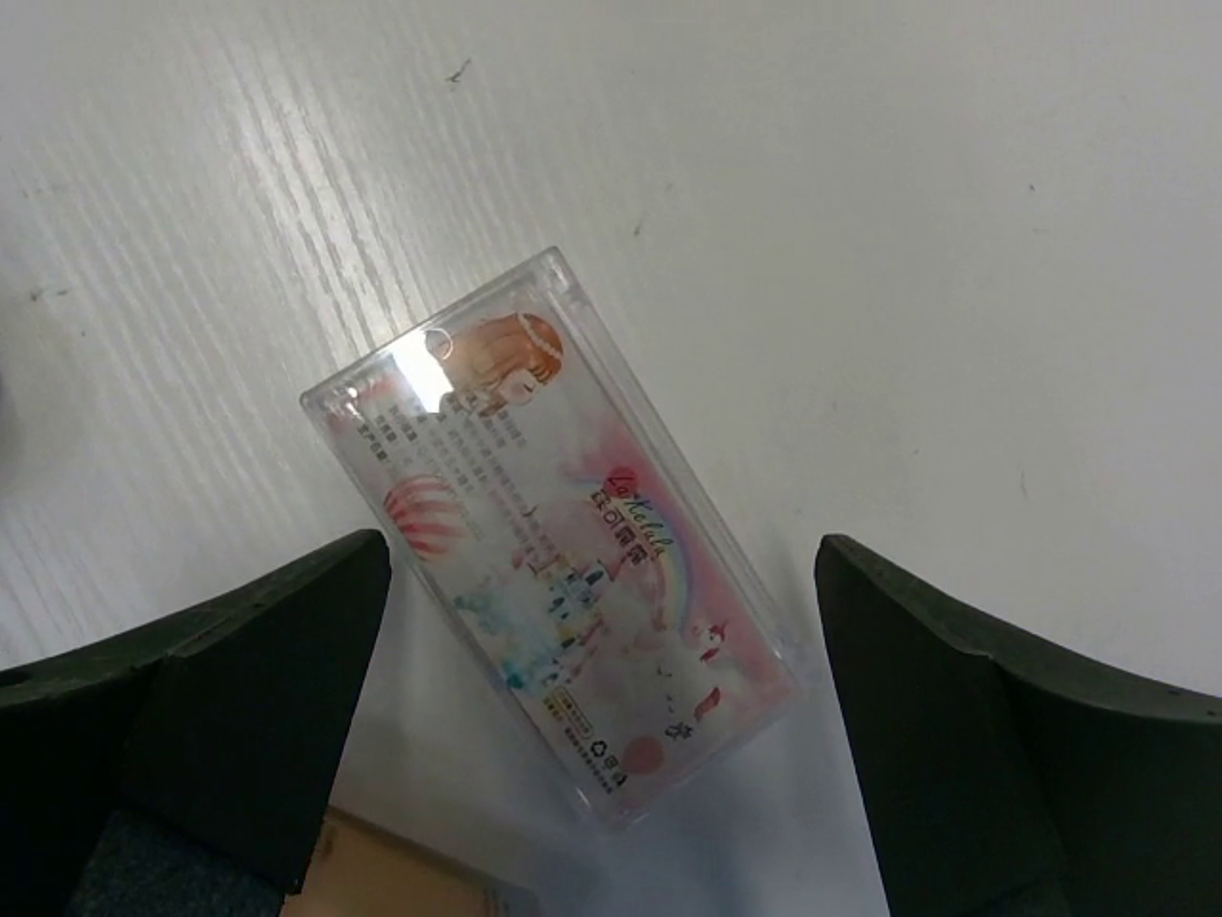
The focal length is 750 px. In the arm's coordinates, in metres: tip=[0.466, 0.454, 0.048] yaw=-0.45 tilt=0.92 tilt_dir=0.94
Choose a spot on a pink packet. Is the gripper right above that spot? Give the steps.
Pink packet: at (556, 554)
Going straight down, the gripper lands at: (586, 543)
Error right in the image ≈ -0.007 m
Error up in the image ≈ -0.002 m
Image right, in the arm's axes = (cos(yaw), sin(yaw)) = (cos(-0.45), sin(-0.45)) = (0.900, -0.435)
Image up, in the arm's axes = (-sin(yaw), cos(yaw)) = (0.435, 0.900)
Move = error right × image right + error up × image up = -0.007 × (0.900, -0.435) + (-0.002) × (0.435, 0.900) = (-0.007, 0.001) m
Goal = tip + move = (0.466, 0.454) + (-0.007, 0.001) = (0.459, 0.455) m
Length of the move = √((-0.007)² + 0.001²) = 0.007 m
Lined up (within 0.02 m)? 0.007 < 0.02, so yes
